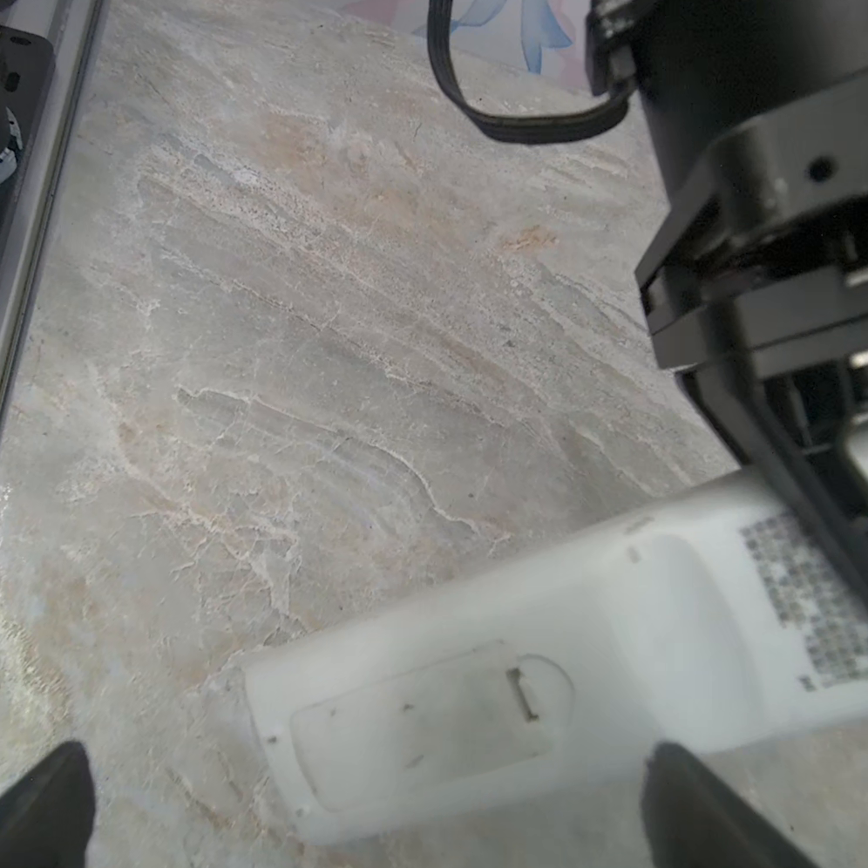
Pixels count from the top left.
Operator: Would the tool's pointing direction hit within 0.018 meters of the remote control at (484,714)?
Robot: no
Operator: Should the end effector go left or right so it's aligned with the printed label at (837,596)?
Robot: Right, that's it.
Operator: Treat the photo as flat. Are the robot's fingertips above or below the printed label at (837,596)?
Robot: In the photo, the robot's fingertips are below the printed label at (837,596).
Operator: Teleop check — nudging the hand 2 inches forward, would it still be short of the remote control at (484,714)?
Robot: no
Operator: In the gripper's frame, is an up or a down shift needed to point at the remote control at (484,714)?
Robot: The gripper should go down.
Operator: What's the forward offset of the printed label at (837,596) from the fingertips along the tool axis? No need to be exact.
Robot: 2 centimeters or so.
